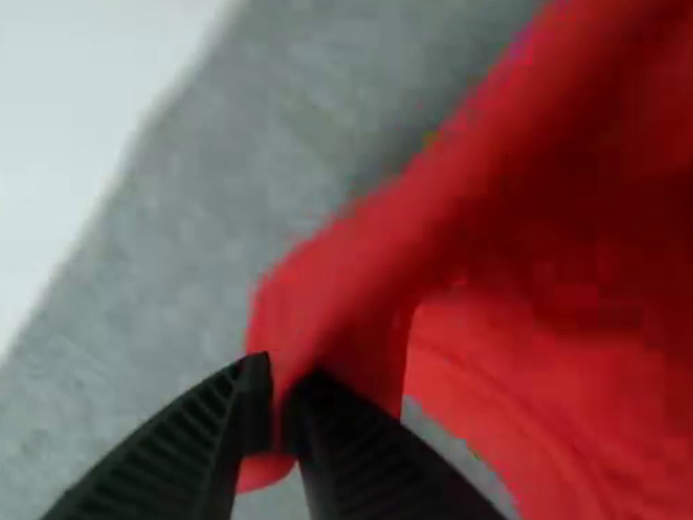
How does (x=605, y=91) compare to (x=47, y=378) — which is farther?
(x=47, y=378)

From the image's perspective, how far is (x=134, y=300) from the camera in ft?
0.957

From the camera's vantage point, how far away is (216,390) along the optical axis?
11.6cm

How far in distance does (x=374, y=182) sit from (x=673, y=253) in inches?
3.89

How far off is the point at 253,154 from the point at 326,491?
0.611ft

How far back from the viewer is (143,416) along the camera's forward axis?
284 mm

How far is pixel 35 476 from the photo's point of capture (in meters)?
0.328

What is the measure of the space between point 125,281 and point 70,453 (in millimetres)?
97

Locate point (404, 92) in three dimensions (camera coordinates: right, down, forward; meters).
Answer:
(0.021, -0.060, 0.224)

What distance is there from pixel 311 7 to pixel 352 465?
0.202m

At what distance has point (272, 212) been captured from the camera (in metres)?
0.251

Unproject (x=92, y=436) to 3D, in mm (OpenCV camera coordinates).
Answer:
(-127, 88, 304)

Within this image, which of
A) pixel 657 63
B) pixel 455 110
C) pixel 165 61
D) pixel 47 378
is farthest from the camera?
pixel 47 378

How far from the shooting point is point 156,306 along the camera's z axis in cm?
28.4

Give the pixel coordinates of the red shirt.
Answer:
[560, 278]

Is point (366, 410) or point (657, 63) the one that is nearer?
point (366, 410)

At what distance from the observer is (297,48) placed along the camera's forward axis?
25.1cm

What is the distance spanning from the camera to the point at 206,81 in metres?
0.276
